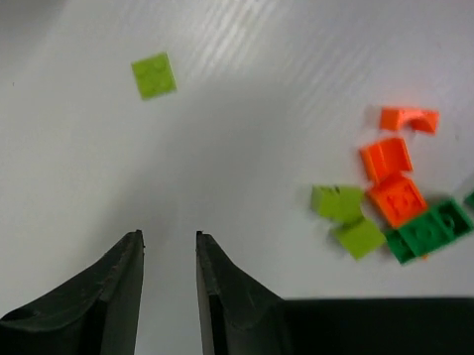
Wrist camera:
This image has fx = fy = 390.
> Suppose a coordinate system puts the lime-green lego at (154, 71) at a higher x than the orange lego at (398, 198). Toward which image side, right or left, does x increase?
left
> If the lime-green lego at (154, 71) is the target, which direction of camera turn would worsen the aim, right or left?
right
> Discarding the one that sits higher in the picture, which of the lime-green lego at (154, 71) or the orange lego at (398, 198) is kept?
the orange lego
